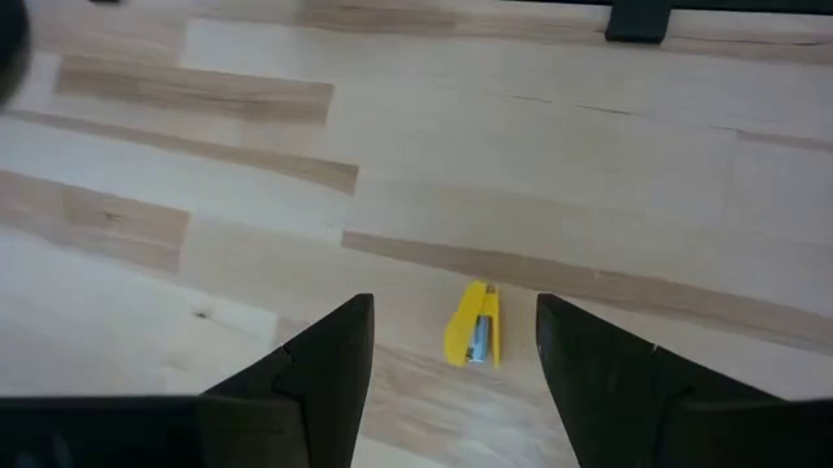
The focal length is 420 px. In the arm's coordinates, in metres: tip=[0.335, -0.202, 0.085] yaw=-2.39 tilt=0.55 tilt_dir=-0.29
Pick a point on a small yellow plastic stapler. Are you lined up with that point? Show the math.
Small yellow plastic stapler: at (471, 324)
Where the gripper would land: (498, 302)
Offset right in the picture ≈ -0.012 m
Offset up in the picture ≈ -0.010 m
Picture right, in the arm's axes = (cos(yaw), sin(yaw)) = (cos(-2.39), sin(-2.39)) = (-0.731, -0.683)
Picture up, in the arm's axes = (-sin(yaw), cos(yaw)) = (0.683, -0.731)
Move = offset right × picture right + offset up × picture up = -0.012 × (-0.731, -0.683) + (-0.010) × (0.683, -0.731) = (0.002, 0.016) m
New position = tip + move = (0.335, -0.202) + (0.002, 0.016) = (0.337, -0.186) m
Length of the move = √(0.002² + 0.016²) = 0.016 m
Lined up (within 0.02 m)? 0.016 < 0.02, so yes
